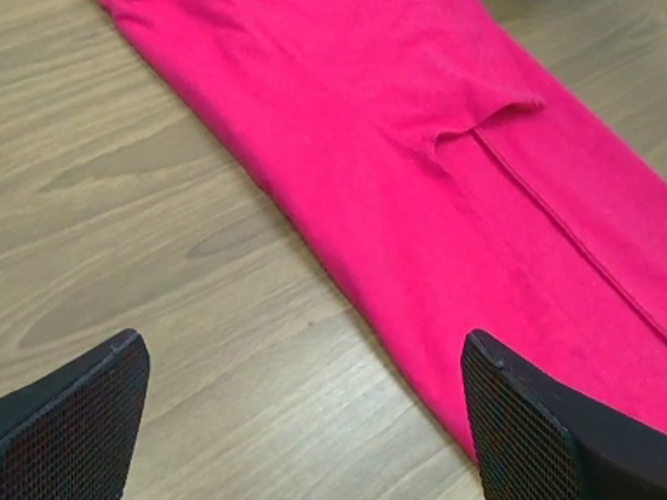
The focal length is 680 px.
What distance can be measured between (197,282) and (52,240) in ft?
0.258

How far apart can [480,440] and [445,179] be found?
308 millimetres

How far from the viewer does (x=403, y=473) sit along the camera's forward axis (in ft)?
1.126

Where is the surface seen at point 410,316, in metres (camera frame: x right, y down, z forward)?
(0.043, 0.037, 0.376)

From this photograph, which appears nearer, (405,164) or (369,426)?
(369,426)

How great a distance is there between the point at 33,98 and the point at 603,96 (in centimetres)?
39.7

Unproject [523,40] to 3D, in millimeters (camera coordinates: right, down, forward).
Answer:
(145, -159, 520)

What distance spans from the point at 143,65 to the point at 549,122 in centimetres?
27.6

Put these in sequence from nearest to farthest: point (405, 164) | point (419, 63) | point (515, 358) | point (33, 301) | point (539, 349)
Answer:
point (515, 358)
point (33, 301)
point (539, 349)
point (405, 164)
point (419, 63)

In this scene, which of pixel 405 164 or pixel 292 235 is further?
pixel 405 164

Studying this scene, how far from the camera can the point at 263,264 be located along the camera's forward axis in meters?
0.380

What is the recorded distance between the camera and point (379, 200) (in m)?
0.407

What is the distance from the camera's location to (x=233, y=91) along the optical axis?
414 mm

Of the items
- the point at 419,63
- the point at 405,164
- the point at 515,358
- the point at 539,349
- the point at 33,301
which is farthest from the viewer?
the point at 419,63

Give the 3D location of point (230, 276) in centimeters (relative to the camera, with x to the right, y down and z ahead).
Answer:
(-5.6, 1.5, 37.2)

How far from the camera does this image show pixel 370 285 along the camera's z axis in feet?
1.235

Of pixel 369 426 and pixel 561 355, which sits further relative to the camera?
pixel 561 355

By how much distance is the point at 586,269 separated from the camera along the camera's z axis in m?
0.427

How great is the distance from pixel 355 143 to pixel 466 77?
10.2cm

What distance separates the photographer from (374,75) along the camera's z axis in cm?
45.6

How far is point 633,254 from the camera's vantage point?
439 mm

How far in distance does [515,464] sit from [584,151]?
403 mm

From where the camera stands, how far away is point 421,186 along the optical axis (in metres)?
0.423
